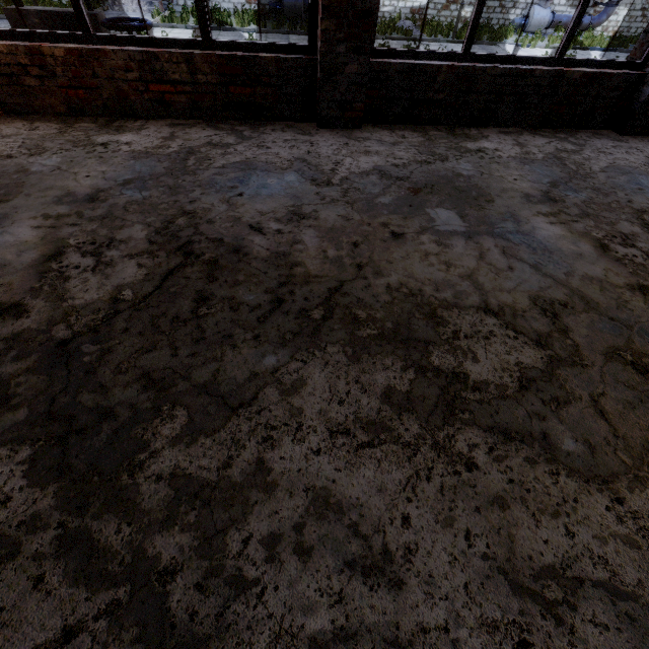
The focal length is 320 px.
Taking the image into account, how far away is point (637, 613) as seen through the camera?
1.26 metres

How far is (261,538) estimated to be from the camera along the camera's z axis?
134 centimetres

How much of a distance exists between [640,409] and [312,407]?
6.09 ft

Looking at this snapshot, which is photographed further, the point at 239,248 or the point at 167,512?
the point at 239,248

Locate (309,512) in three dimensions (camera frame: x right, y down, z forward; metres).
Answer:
(-0.06, 0.82, 1.42)

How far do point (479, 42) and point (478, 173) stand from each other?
17.9 m

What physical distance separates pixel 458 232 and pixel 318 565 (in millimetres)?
2690

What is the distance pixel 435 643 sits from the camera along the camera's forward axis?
1170 millimetres

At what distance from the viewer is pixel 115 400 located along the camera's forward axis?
170 centimetres

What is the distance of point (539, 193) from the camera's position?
137 inches

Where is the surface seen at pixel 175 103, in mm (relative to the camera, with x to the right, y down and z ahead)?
(-1896, -2814, 4141)

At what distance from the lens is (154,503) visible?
4.61ft

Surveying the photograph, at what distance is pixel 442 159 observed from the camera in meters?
3.90

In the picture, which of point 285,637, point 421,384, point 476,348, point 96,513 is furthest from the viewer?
point 476,348

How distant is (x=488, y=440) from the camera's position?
1.67 metres

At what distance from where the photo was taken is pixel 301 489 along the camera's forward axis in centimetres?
147

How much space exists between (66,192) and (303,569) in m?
3.58

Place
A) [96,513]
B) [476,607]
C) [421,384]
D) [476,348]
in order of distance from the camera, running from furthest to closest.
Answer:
[476,348] > [421,384] > [96,513] > [476,607]

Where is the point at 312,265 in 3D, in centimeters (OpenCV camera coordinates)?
(-9, -46, 250)

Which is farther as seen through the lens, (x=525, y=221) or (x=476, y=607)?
(x=525, y=221)

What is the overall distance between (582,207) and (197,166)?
4.02 metres

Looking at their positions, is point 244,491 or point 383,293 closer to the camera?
point 244,491

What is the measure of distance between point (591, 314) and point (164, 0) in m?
24.1
